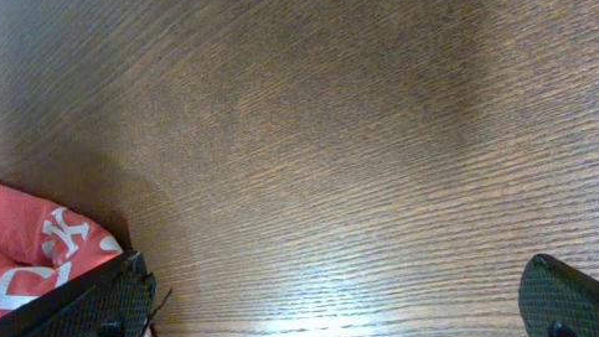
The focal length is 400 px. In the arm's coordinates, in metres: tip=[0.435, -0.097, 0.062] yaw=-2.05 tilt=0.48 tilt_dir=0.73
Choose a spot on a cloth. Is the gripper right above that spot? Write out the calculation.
Cloth: at (20, 244)
Spot straight below the gripper: (414, 175)
Gap right in the picture ≈ -0.279 m
Gap up in the picture ≈ -0.099 m
Picture right, in the arm's axes = (cos(yaw), sin(yaw)) = (cos(-2.05), sin(-2.05)) = (-0.461, -0.887)
Picture up, in the arm's axes = (-sin(yaw), cos(yaw)) = (0.887, -0.461)
Move = gap right * picture right + gap up * picture up = -0.279 * (-0.461, -0.887) + (-0.099) * (0.887, -0.461) = (0.041, 0.293) m
Target = tip + move = (0.435, -0.097) + (0.041, 0.293) = (0.476, 0.196) m
Length of the move = sqrt(0.041^2 + 0.293^2) = 0.296 m
Lined up (within 0.02 m)? 0.296 >= 0.02, so no
